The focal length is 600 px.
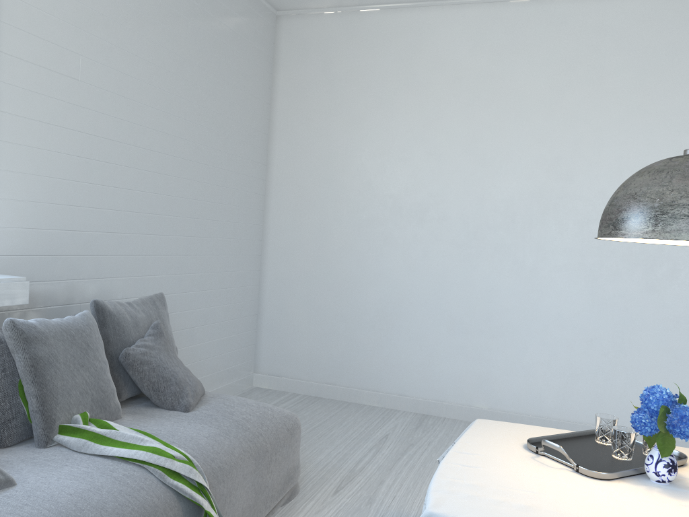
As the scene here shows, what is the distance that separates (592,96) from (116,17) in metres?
3.66

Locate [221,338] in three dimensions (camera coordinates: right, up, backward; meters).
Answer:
(-1.10, -0.62, -5.34)

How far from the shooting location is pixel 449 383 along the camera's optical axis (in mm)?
5339

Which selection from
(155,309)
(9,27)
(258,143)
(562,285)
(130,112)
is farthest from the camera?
(258,143)

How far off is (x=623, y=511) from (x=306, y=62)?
4.86 m

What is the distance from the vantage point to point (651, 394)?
2.17 metres

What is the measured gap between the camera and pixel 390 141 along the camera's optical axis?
5.47 meters

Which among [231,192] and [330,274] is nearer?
[231,192]

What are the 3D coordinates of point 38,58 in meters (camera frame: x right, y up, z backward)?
(-1.66, 1.15, -3.24)

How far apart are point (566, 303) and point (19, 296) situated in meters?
4.04

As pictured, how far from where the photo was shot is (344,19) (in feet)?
18.3

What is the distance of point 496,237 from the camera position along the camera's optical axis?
5.17m

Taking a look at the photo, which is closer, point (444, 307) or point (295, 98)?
point (444, 307)

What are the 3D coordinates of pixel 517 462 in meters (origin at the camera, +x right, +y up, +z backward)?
(0.66, -0.74, -2.29)

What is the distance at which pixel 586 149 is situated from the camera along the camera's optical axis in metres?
4.93

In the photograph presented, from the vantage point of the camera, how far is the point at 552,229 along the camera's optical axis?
16.5 feet

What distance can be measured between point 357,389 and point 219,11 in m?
3.51

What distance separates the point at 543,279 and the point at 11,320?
3.98 m

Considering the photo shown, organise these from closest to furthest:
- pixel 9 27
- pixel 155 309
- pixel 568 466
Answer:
pixel 568 466
pixel 9 27
pixel 155 309

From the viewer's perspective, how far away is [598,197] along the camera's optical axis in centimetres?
490

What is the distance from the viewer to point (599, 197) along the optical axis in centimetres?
490

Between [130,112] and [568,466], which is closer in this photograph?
[568,466]

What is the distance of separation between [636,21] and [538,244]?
1931 millimetres
